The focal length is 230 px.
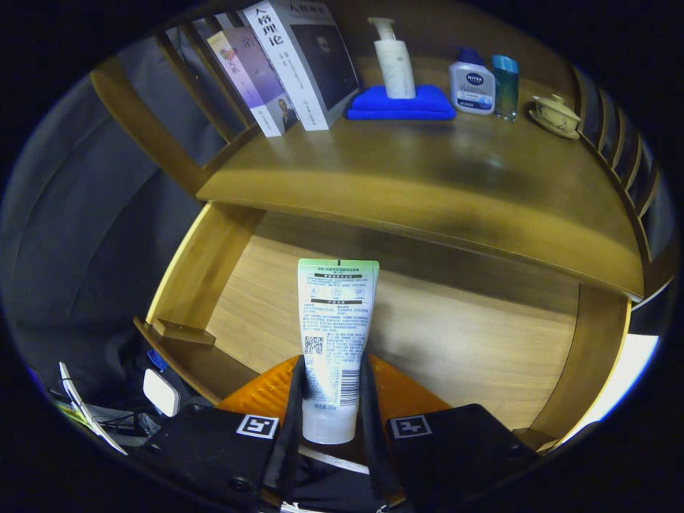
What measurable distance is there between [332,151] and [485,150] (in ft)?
0.534

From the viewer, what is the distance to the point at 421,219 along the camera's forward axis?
15.9 centimetres

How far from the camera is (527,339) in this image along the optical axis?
0.184 metres

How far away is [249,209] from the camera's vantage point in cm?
33.1

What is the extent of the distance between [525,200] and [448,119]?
0.157 meters

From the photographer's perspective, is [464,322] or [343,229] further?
[343,229]

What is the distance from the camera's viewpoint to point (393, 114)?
0.231m

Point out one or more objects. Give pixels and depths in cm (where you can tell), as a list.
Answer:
- countertop [418,178]: 18.0 cm
- blue cap [469,56]
- folded blue cloth [400,105]: 22.3 cm
- white tube [335,335]: 12.0 cm
- slim teal bottle [505,85]
- white pump bottle [394,60]

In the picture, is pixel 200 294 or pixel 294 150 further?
pixel 200 294

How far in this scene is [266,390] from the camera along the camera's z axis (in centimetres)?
8.8

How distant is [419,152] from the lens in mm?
197

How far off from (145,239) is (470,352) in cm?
90.7

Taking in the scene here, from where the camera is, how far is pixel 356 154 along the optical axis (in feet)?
0.702

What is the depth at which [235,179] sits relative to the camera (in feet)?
0.808

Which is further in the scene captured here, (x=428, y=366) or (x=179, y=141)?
(x=179, y=141)

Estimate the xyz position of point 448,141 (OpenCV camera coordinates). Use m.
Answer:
(0.111, -0.140, 0.198)

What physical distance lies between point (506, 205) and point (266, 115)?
29.5 centimetres

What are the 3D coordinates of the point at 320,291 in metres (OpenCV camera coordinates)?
(-0.011, 0.021, 0.120)
